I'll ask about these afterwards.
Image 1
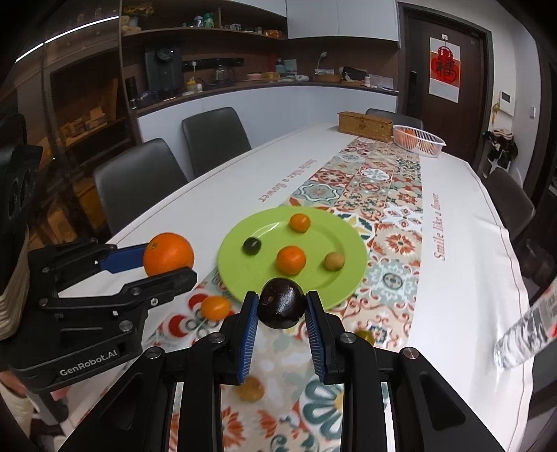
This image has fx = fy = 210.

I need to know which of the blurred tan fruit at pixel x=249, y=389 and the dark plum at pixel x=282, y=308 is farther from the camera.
blurred tan fruit
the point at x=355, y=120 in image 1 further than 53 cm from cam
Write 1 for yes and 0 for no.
1
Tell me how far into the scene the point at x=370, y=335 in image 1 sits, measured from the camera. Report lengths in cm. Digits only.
20.6
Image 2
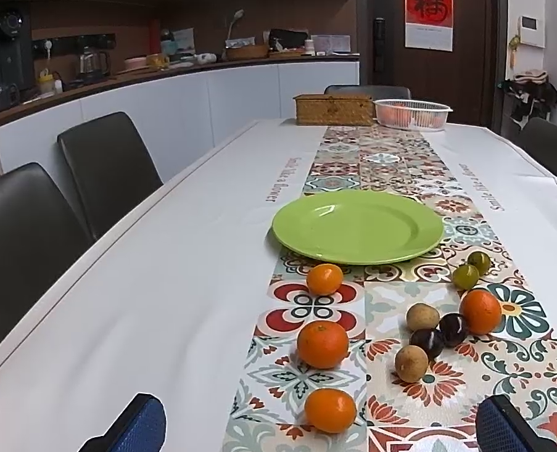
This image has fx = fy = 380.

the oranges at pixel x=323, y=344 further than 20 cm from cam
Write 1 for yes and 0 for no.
1
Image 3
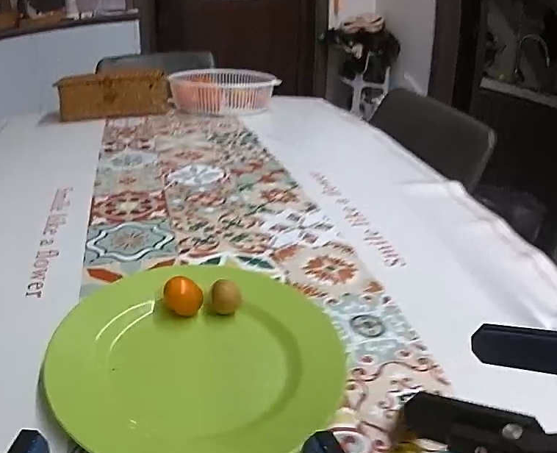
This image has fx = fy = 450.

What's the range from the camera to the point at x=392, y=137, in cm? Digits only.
97.1
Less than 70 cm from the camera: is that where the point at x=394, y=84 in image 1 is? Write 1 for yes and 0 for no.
0
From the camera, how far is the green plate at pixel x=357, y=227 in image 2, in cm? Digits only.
50.0
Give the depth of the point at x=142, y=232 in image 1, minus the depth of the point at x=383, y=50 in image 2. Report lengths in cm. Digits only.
-195.2
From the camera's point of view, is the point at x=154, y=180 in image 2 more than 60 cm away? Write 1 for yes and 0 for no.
1
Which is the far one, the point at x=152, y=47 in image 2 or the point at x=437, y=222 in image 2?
point at x=152, y=47 in image 2
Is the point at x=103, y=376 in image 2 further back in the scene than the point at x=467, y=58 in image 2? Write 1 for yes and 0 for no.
0
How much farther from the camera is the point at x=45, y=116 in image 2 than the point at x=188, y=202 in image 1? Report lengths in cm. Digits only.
48.8
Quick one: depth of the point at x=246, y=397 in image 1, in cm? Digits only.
16.6
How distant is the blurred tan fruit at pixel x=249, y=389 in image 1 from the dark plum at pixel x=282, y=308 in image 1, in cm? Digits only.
13.0
